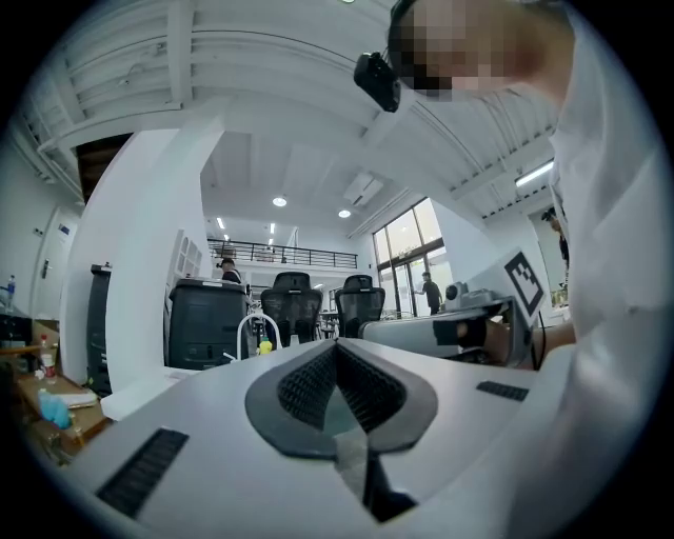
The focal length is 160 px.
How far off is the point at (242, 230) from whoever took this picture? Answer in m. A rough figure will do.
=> 5.9
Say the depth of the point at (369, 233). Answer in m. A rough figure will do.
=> 7.5
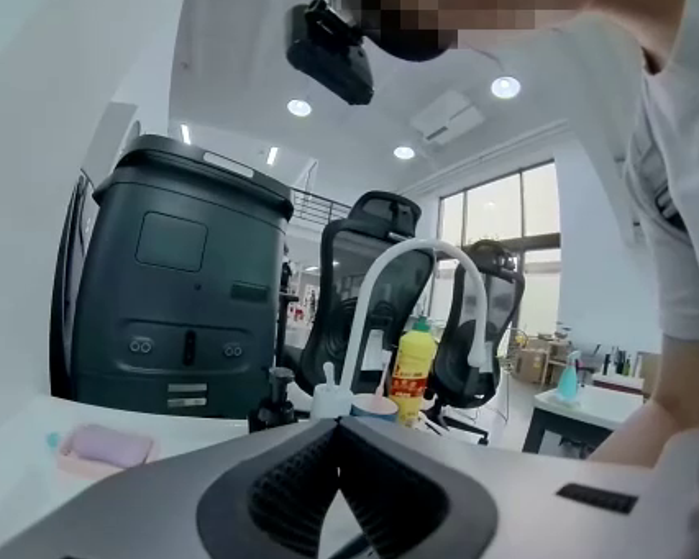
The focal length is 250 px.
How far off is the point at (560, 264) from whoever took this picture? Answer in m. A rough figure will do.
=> 3.7
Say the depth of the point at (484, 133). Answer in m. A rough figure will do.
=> 4.7
